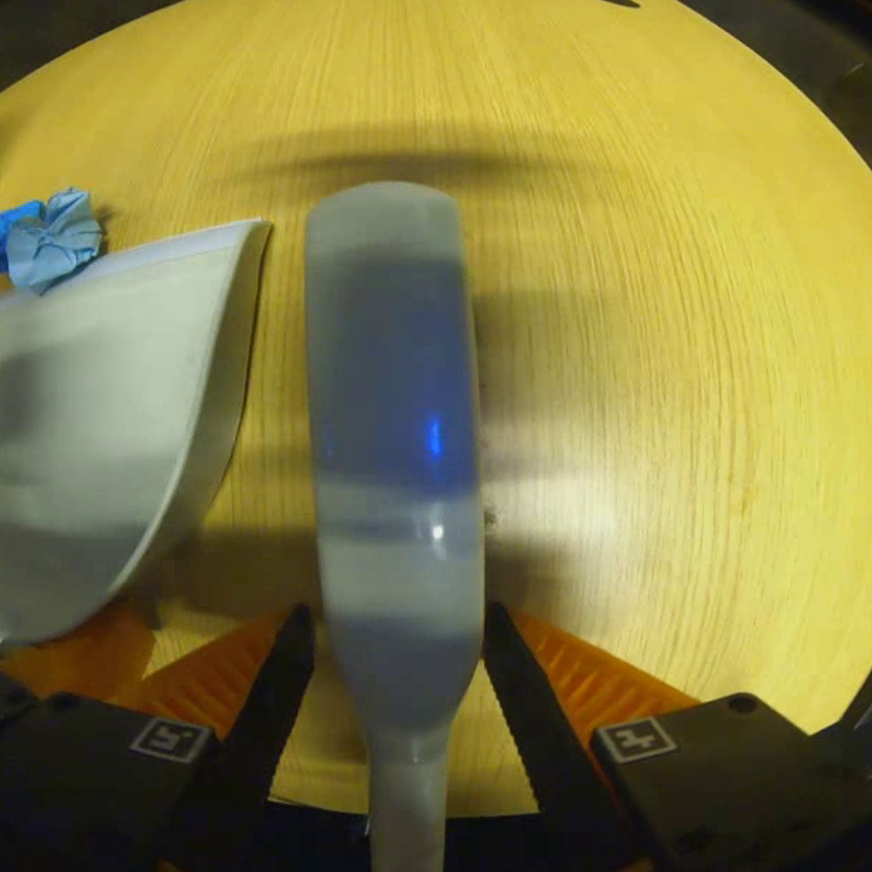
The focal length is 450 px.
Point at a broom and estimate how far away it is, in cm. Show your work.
Position in the image: (391, 494)
Edge pixels: (317, 558), (484, 549)
Span in the image = √((484 - 317)² + (558 - 549)²) = 167 px
Actual span ≈ 4.2 cm
Distance from the camera = focal length × actual span / span in the image = 450 × 4.2 / 167 = 11.3 cm
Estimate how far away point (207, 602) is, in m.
0.151
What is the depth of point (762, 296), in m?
0.121
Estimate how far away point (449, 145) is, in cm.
13.2
